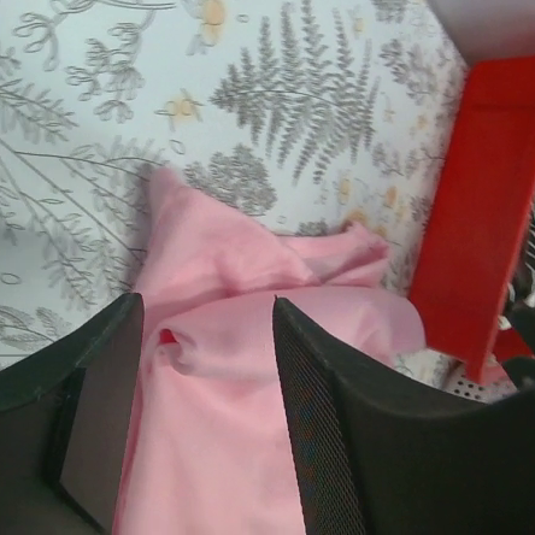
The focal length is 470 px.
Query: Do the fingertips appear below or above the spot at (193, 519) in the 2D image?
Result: Above.
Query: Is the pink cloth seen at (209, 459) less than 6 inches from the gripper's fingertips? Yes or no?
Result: Yes.
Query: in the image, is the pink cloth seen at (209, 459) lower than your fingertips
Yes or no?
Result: Yes.
